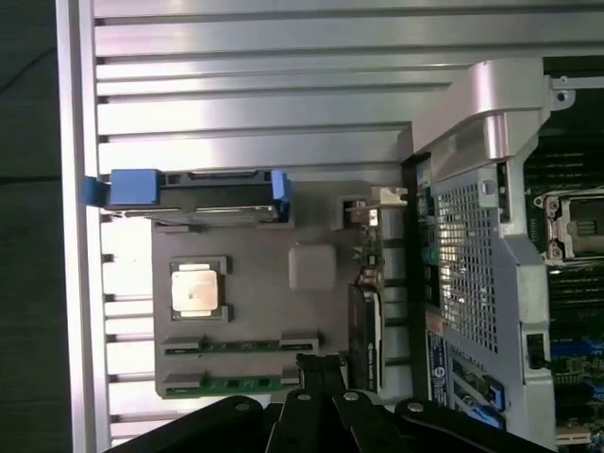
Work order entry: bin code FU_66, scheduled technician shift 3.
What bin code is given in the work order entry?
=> FU_66
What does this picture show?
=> A robot gripper is above a grey tray holding computer parts, with an open metal computer chassis on the right.
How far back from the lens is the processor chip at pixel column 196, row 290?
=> In this image, the depth of the processor chip at pixel column 196, row 290 is roughly 35.0 centimetres.
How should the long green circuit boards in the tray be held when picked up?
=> Gently, by their edges
